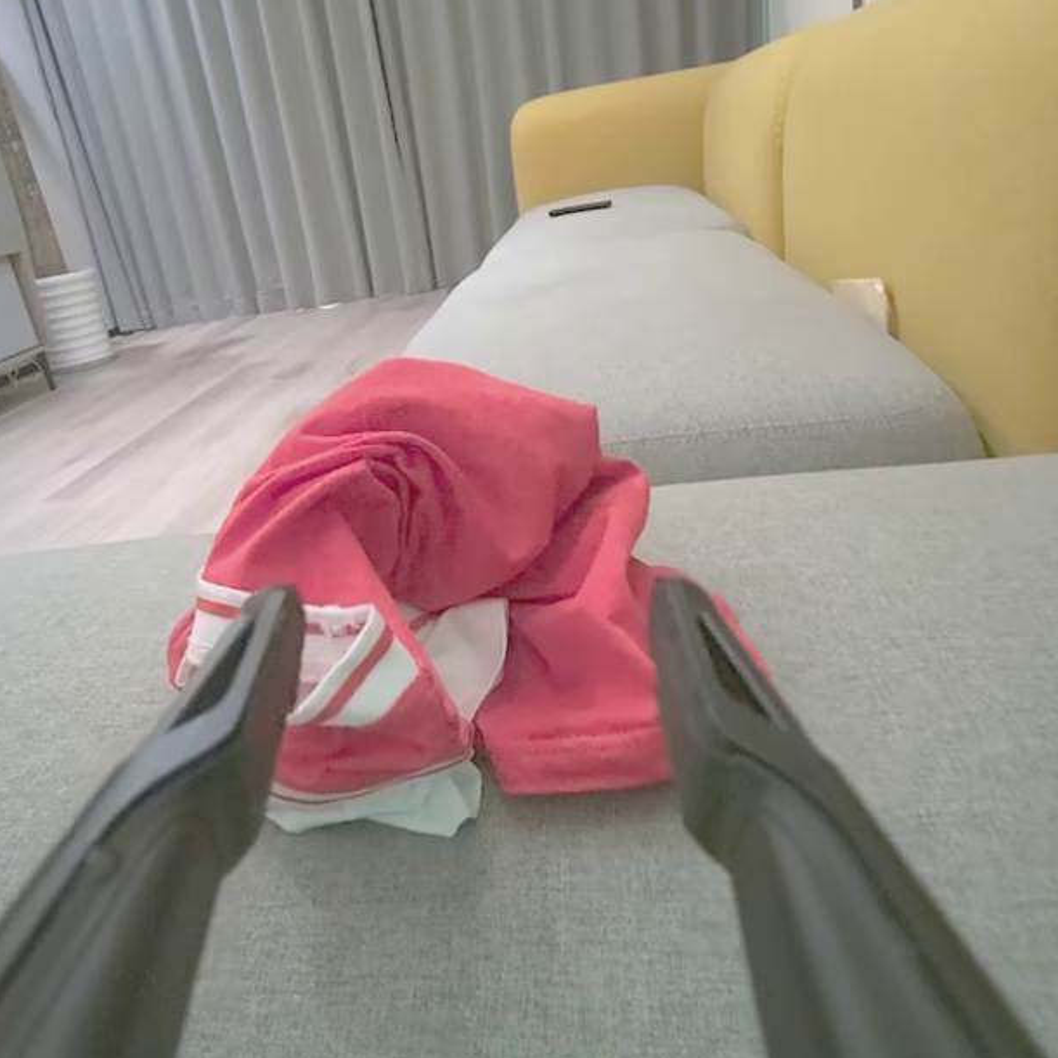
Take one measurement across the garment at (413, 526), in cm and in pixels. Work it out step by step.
Actual size: about 14.9 cm
Opposite edges: (409, 360), (422, 828)
Size in the image = sqrt((422 - 409)^2 + (828 - 360)^2) = 468 px
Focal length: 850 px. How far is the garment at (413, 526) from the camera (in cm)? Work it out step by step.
Distance from the camera = focal length * actual size / size in the image = 850 * 14.9 / 468 = 27.1 cm
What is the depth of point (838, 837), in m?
0.07
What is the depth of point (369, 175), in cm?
374.7
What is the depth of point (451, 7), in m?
3.42
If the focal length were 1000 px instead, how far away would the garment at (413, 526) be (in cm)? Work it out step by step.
Distance from the camera = focal length * actual size / size in the image = 1000 * 14.9 / 468 = 31.8 cm
